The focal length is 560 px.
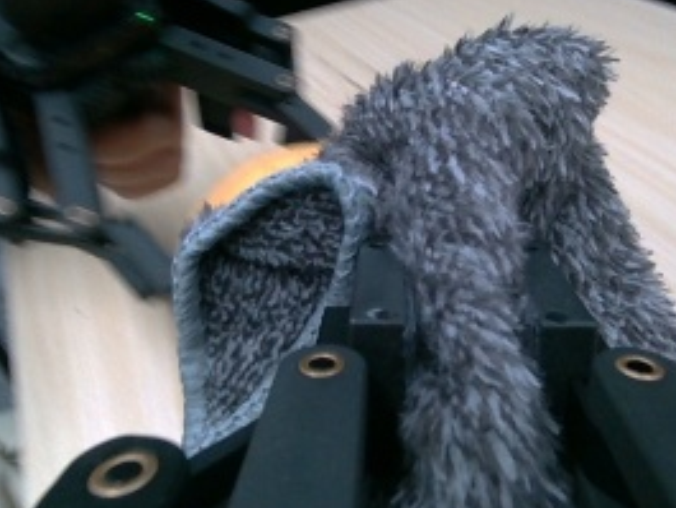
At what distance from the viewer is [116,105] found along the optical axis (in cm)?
21.2

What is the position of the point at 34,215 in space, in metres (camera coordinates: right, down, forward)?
(-0.090, -0.012, 0.174)

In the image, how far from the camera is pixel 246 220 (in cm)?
11.6

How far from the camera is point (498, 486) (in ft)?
0.22

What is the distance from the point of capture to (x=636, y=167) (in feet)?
1.07

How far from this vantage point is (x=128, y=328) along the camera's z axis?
0.28 metres

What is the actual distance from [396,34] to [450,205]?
48.3 centimetres

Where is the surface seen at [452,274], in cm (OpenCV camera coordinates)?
(1.7, 0.3, 8.0)

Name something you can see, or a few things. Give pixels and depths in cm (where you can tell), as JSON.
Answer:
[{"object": "ball", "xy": [253, 167]}, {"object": "grey cloth", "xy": [478, 236], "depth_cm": 8.3}]

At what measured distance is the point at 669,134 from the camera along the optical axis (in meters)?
0.35

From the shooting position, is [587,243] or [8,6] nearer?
[587,243]

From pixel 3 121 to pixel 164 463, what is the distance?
0.529 ft

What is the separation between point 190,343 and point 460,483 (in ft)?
0.23

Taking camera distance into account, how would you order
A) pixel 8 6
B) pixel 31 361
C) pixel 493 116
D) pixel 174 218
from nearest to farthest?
1. pixel 493 116
2. pixel 8 6
3. pixel 31 361
4. pixel 174 218

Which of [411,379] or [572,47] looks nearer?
[411,379]

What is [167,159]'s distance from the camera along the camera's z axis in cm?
24.7

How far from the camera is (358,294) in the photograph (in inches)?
3.16
